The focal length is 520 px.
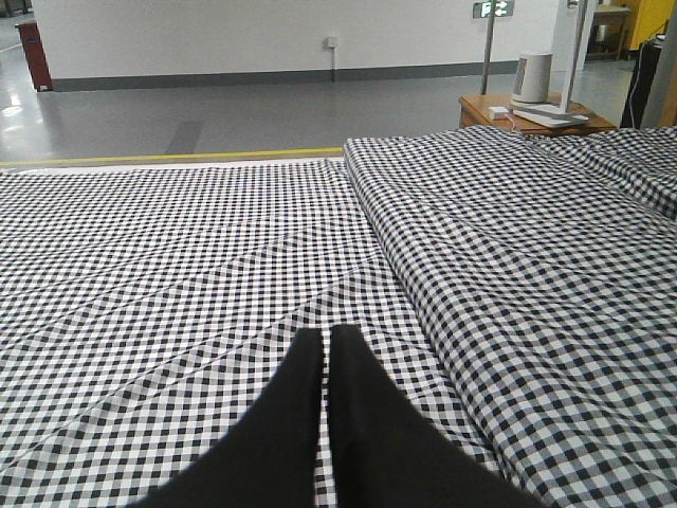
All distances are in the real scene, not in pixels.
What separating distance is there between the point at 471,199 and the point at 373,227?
206 mm

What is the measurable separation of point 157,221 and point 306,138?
89.79 inches

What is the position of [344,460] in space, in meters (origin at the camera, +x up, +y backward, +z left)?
(-0.036, -0.083, -0.002)

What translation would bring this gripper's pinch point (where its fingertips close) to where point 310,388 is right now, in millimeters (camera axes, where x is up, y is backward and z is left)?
(4, 33, 3)

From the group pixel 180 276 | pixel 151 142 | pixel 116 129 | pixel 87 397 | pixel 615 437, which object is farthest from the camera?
pixel 116 129

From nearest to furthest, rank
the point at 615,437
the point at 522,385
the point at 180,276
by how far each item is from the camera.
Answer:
the point at 615,437
the point at 522,385
the point at 180,276

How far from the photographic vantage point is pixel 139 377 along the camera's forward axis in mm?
730

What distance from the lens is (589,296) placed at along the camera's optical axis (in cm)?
73.5

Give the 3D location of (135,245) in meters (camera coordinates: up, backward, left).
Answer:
(-0.026, -1.093, 0.405)

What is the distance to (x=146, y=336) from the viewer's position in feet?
2.694

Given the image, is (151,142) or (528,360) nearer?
(528,360)

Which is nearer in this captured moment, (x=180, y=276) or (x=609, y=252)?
(x=609, y=252)

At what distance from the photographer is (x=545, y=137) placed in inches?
60.86

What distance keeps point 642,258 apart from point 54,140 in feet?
11.962

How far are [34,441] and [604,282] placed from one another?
0.794 meters

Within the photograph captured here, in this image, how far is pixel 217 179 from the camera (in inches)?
55.85

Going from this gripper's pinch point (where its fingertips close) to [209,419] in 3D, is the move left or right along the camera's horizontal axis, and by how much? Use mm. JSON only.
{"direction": "left", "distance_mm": 154}

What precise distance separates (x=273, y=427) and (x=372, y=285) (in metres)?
0.862

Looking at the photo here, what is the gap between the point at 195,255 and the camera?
1.045m

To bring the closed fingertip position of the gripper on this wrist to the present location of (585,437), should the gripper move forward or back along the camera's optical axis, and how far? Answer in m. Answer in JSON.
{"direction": "forward", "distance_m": 0.410}

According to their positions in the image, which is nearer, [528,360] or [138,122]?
[528,360]

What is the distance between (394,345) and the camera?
0.788m

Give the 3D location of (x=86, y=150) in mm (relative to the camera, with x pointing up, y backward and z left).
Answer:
(515, -3288, 1528)

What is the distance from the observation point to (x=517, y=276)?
80.4 centimetres

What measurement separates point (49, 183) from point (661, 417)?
1.439m

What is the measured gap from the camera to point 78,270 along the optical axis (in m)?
1.006

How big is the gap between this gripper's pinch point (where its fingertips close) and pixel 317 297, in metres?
0.776
